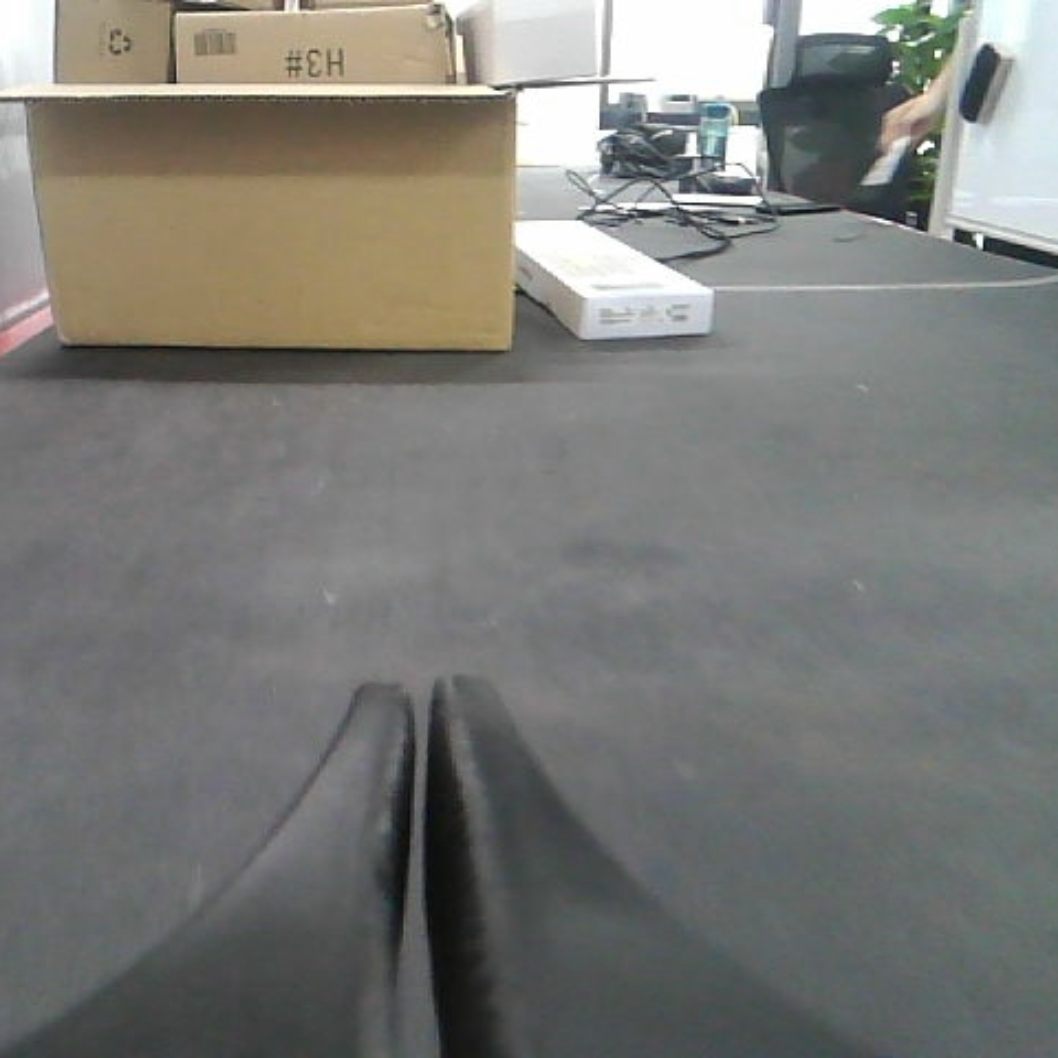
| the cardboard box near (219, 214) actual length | 44 centimetres |
